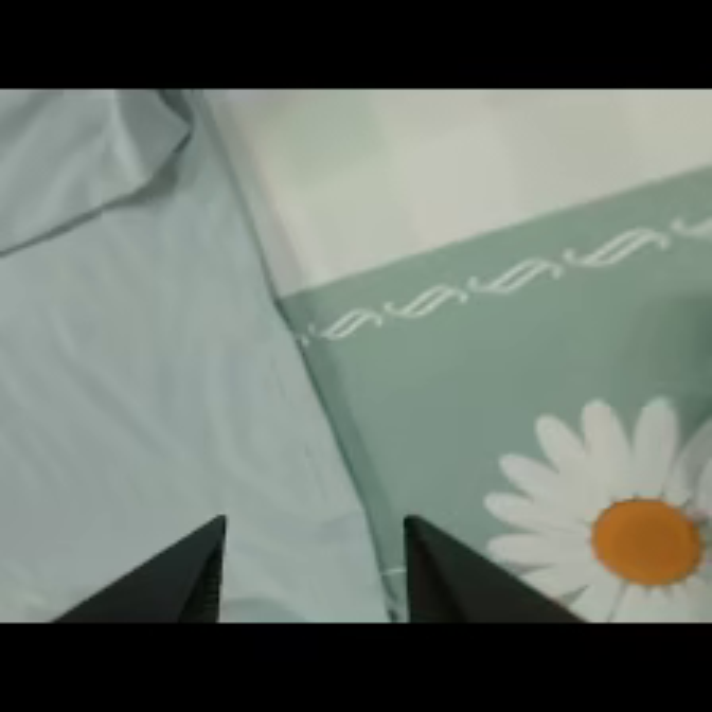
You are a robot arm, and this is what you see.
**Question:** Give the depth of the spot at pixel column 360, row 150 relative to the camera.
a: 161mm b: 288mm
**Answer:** b: 288mm

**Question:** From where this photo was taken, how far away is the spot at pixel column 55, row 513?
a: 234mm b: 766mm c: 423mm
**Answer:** c: 423mm

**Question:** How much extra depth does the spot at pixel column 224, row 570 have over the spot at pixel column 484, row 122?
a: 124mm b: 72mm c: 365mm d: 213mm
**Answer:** a: 124mm

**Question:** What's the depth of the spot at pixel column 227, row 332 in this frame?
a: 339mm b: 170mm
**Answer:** a: 339mm

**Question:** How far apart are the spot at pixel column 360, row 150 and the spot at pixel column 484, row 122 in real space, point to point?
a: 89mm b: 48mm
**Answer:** b: 48mm

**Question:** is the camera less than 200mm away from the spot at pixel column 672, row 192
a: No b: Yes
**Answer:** a: No

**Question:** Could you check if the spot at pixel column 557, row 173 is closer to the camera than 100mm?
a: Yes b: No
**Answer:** b: No

